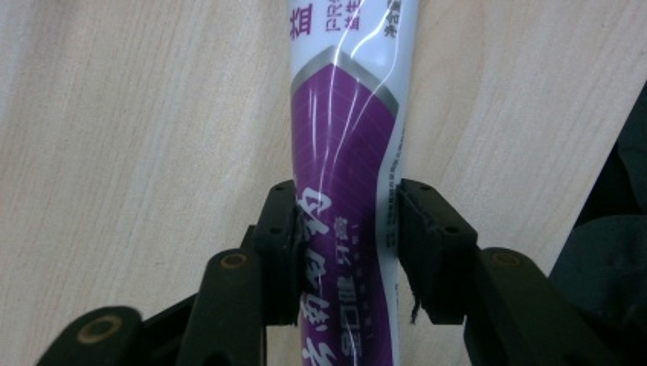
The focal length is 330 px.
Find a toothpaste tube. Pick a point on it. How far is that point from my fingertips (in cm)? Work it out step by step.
Where the fingertips would meet: pixel (353, 201), depth ≈ 11.2 cm
Toothpaste tube: pixel (351, 35), depth ≈ 7.4 cm
Forward = object depth − fingertip depth = 7.4 − 11.2 = -3.8 cm
Right of the fingertips ≈ -0.4 cm
Down from the fingertips ≈ -3.9 cm
Distance = √(forward² + right² + down²) = √((-3.8)² + (-0.4)² + (-3.9)²) = 5.5 cm
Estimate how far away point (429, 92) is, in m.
0.104
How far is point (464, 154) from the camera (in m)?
0.106
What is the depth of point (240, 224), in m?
0.112
